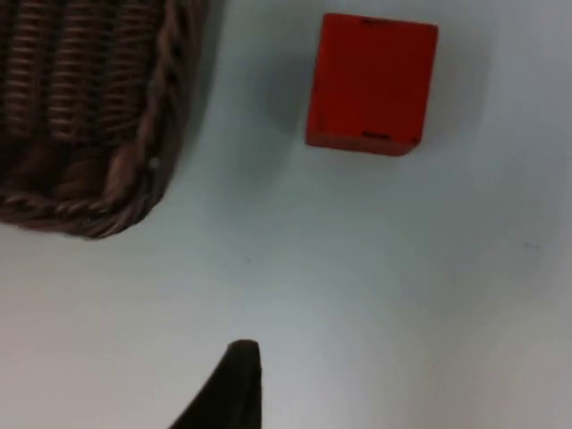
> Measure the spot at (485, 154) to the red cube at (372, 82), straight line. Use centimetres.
8.3 centimeters
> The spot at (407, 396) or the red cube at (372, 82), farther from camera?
The spot at (407, 396)
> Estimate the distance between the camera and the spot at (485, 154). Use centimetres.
27.3 centimeters
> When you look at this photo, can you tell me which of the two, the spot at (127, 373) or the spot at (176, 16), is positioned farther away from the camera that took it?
The spot at (127, 373)
